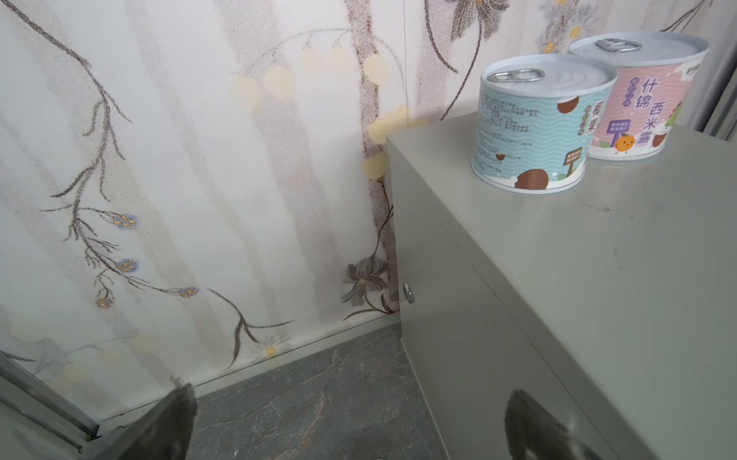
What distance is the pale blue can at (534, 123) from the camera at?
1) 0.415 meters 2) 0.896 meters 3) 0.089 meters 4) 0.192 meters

4)

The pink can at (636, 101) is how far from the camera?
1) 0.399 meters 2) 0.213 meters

2)

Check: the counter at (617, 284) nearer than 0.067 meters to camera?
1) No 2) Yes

1)

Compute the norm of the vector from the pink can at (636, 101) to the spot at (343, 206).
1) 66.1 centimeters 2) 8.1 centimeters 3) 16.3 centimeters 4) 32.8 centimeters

4)

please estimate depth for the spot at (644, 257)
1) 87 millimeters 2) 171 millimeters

2)

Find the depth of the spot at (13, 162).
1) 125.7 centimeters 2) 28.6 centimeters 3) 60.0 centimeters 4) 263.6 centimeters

2)

